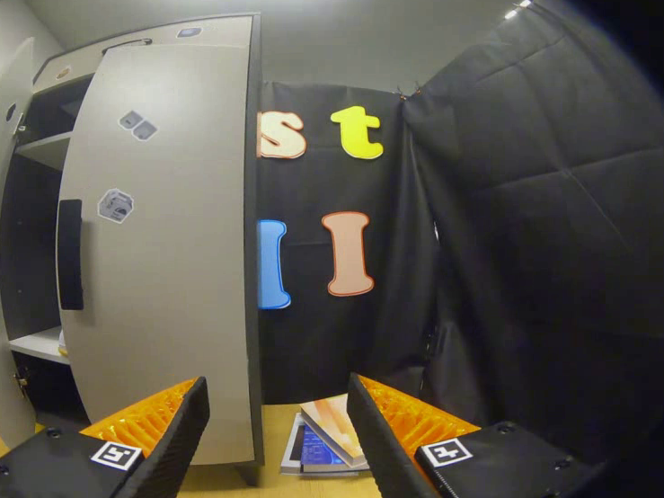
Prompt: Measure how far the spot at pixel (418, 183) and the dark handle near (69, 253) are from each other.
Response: 1026 mm

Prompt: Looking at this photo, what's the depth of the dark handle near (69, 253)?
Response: 220 mm

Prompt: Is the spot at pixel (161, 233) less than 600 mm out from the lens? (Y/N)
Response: Y

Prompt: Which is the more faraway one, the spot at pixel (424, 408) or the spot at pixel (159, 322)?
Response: the spot at pixel (159, 322)

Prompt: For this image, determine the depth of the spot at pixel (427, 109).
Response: 935 mm

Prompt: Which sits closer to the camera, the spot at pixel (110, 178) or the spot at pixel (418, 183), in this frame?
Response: the spot at pixel (110, 178)

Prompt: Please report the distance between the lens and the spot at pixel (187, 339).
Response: 313 mm

